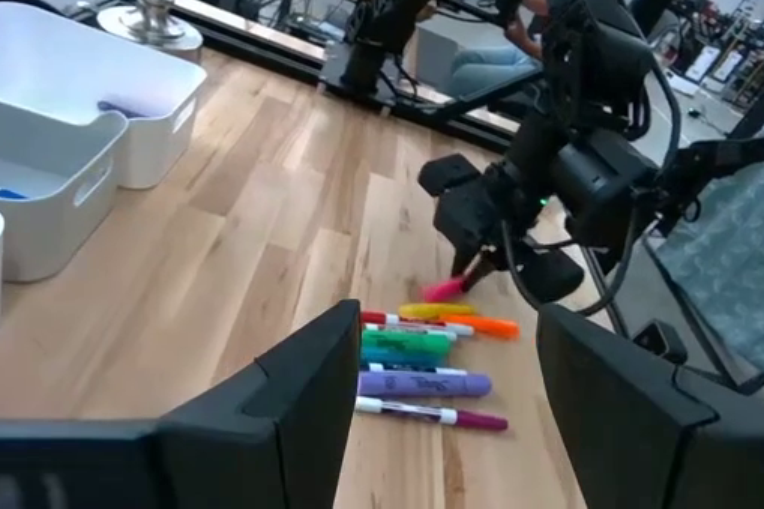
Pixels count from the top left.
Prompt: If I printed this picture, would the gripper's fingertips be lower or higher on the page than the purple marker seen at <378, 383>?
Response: The gripper's fingertips are higher in the picture.

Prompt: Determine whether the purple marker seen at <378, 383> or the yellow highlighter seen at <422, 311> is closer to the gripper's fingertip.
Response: It's the purple marker that's closer.

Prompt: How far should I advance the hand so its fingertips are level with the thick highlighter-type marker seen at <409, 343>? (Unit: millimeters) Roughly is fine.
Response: The thick highlighter-type marker seen at <409, 343>: 268 mm.

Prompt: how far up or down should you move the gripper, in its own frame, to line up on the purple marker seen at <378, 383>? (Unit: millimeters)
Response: You'd move 175 mm down.

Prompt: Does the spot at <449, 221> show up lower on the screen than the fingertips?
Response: No.

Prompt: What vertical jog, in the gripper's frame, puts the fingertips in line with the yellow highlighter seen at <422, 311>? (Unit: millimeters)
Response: The gripper should go 165 mm down.

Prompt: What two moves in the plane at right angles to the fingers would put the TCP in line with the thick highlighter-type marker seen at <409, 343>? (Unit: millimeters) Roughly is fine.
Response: Shift it 16 mm left and 168 mm down.

